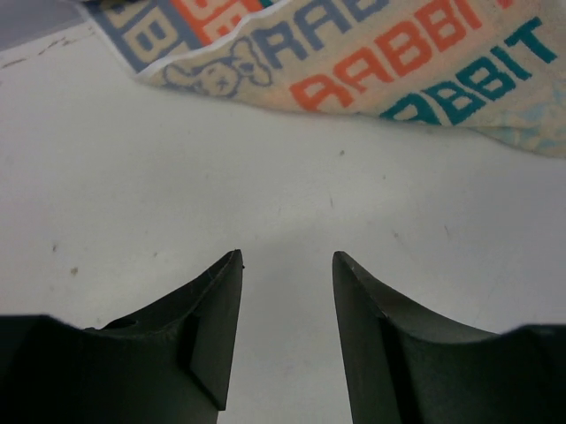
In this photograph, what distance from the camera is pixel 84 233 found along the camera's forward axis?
0.293 metres

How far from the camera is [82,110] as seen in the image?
0.299 meters

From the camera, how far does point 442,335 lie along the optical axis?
0.215ft

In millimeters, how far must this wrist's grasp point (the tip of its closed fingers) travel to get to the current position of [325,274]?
142

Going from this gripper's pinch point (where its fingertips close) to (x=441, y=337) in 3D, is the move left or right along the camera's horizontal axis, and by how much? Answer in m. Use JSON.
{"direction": "right", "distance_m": 0.029}

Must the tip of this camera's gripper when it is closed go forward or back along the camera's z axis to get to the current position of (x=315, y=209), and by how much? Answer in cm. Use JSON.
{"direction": "forward", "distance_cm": 13.9}

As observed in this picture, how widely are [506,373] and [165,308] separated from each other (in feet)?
0.235

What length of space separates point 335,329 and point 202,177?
0.549 ft

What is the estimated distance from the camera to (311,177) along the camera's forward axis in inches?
11.41

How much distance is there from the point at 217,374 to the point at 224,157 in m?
0.220

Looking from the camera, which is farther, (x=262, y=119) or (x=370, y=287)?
(x=262, y=119)

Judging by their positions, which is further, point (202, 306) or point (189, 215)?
point (189, 215)

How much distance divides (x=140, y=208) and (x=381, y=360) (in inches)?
10.55

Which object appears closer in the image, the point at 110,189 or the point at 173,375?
the point at 173,375

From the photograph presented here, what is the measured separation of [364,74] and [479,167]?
4.82 inches

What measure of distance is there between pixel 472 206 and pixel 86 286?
12.96 inches

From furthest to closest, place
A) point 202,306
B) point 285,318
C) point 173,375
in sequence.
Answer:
point 285,318 → point 202,306 → point 173,375

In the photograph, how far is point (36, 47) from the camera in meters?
0.304

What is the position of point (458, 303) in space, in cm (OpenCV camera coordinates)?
(13.7, 7.0, 28.2)

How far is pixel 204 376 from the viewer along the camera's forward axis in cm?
8.3

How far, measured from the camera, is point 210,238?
28.9cm

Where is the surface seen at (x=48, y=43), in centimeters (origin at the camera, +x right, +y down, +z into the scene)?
(-21.4, -15.4, 30.4)

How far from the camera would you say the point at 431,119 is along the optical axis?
27.8 cm

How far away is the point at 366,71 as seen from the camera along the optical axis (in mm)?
284

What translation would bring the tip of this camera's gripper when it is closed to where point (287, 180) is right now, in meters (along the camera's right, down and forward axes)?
(-0.001, -0.049, 0.141)

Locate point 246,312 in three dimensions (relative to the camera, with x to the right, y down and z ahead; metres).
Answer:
(-0.036, 0.078, 0.286)

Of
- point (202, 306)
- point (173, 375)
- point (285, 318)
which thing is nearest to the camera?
point (173, 375)
